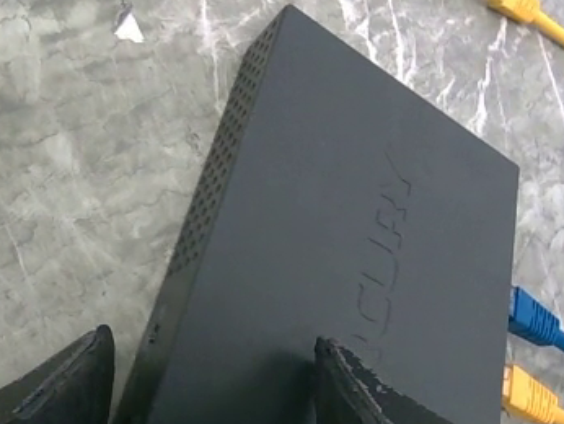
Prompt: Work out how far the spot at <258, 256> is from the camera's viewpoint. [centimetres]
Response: 15.4 centimetres

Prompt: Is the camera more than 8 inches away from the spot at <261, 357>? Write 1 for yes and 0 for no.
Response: 0

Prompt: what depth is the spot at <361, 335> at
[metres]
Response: 0.162 metres

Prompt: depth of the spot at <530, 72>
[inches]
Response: 12.0 inches

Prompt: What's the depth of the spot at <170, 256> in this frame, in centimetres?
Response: 16.9 centimetres

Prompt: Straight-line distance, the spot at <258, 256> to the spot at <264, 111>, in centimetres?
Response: 4.2 centimetres

